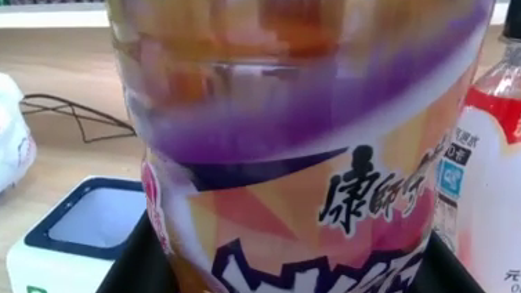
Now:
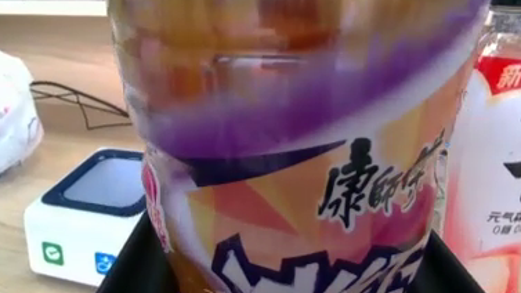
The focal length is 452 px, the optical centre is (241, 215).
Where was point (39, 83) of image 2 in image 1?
[33, 96]
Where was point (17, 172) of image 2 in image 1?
[10, 194]
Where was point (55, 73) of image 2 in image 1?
[52, 85]
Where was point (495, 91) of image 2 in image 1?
[511, 140]
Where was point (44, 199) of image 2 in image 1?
[27, 240]
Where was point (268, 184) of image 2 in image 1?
moved
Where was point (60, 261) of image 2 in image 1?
out of view
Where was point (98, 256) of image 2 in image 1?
out of view
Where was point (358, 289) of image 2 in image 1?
on the gripper
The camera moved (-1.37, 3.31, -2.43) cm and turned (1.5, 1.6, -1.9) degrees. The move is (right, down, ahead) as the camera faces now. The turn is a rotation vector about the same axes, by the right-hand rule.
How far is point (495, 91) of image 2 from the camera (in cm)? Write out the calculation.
Match in image 1: (511, 140)
Lens distortion: small
Without the rotation = (511, 140) rotated by (-1.5, -1.6, 1.9) degrees = (495, 162)
Disparity in y = 162 - 91 = 71 px
Pixels from centre = 162 - 215 = -53 px
Depth = (focal length * move down - pixels from centre * move ahead) / disparity = (452 * 3.31 - (-53) * (-2.43)) / 71 = (1496.12 - 128.79) / 71 = 1367.33 / 71 = 19.3 cm
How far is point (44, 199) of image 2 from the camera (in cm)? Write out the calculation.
Match in image 1: (27, 240)
Lens distortion: small
Without the rotation = (27, 240) rotated by (-1.5, -1.6, 1.9) degrees = (10, 245)
Disparity in y = 245 - 199 = 46 px
Pixels from centre = 245 - 215 = 30 px
Depth = (focal length * move down - pixels from centre * move ahead) / disparity = (452 * 3.31 - 30 * (-2.43)) / 46 = (1496.12 - (-72.9)) / 46 = 1569.02 / 46 = 34.1 cm
